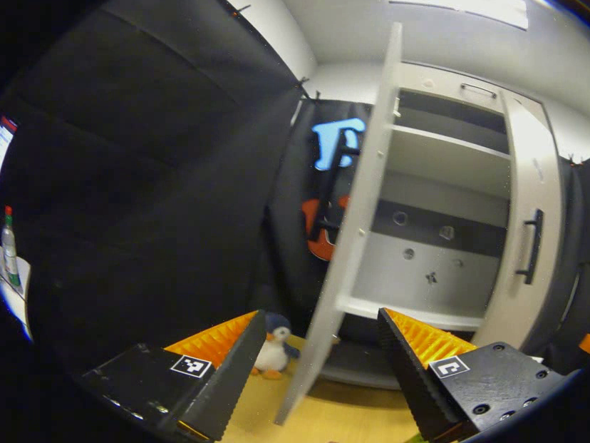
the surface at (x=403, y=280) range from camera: 60.1 centimetres.
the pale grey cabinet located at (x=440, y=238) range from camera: 57.9 centimetres.
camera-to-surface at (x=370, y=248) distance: 64.6 centimetres.
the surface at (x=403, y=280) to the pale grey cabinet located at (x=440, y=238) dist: 18.2 centimetres.
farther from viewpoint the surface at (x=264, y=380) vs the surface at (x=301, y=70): The surface at (x=301, y=70).
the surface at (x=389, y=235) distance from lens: 63.3 centimetres.
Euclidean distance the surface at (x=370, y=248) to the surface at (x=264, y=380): 63.4 centimetres.
